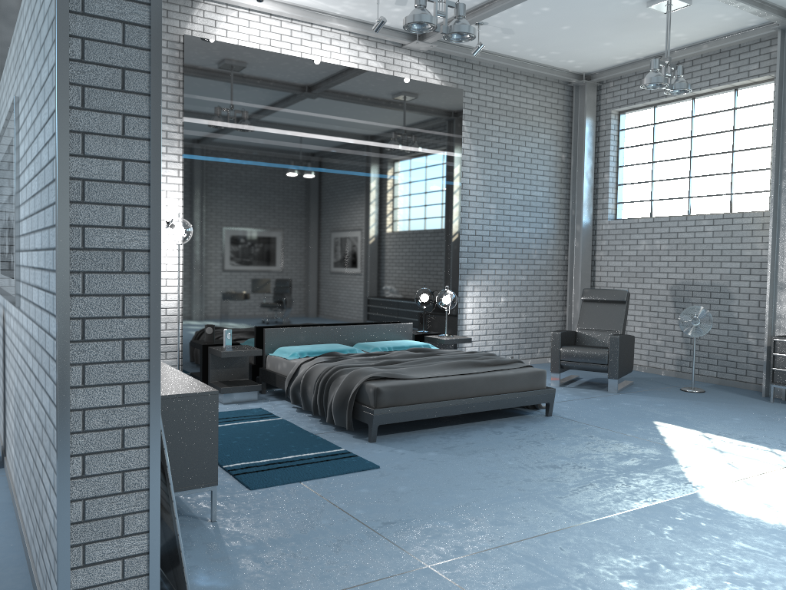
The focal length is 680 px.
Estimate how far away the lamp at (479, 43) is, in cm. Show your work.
Endpoints: (481, 21), (477, 55)
Physical size ≈ 37.9 cm
Apparent size = sqrt((481 - 477)^2 + (55 - 21)^2) = 34 px
Depth = focal length * physical size / apparent size = 680 * 37.9 / 34 = 758.0 cm
